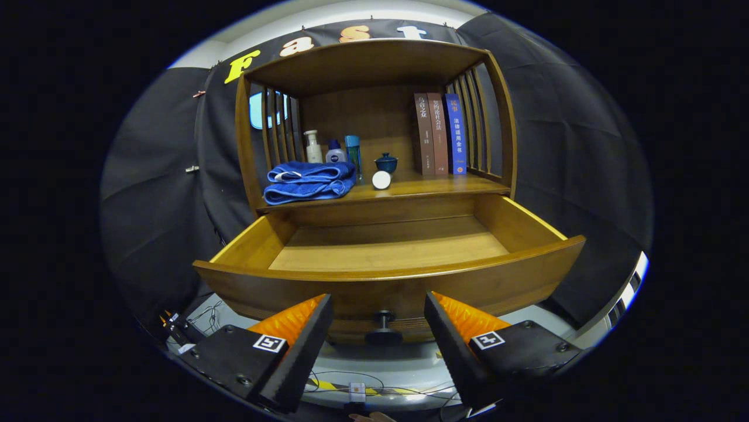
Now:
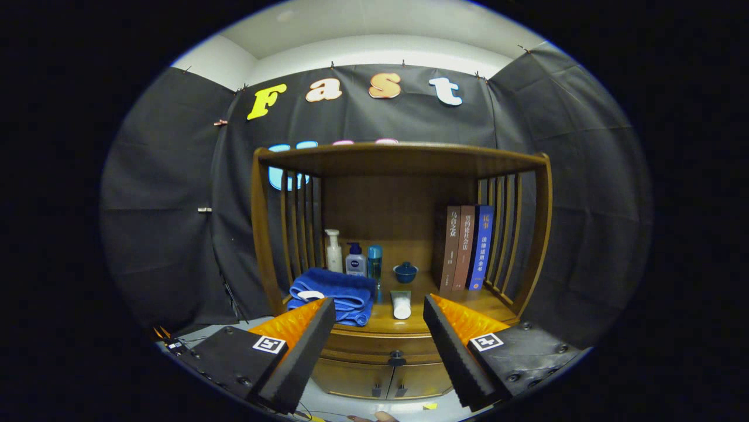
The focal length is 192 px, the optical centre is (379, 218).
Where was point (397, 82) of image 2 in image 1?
[365, 31]
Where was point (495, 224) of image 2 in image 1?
[466, 115]
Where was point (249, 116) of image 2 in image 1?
[226, 80]
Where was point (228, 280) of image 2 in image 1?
[223, 233]
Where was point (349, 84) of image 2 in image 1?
[320, 38]
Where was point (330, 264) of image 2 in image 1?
[311, 160]
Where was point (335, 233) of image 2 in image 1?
[312, 132]
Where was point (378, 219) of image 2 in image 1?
[354, 124]
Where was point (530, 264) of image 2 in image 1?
[503, 125]
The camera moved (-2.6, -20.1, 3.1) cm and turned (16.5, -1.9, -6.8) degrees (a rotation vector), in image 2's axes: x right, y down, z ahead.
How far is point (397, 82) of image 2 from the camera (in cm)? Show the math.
In image 1: (365, 31)
Lens distortion: too large to triangulate
Depth by eye ≈ 98.8 cm
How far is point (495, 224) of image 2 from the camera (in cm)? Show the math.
In image 1: (466, 115)
Lens distortion: too large to triangulate
Depth by eye ≈ 46.1 cm
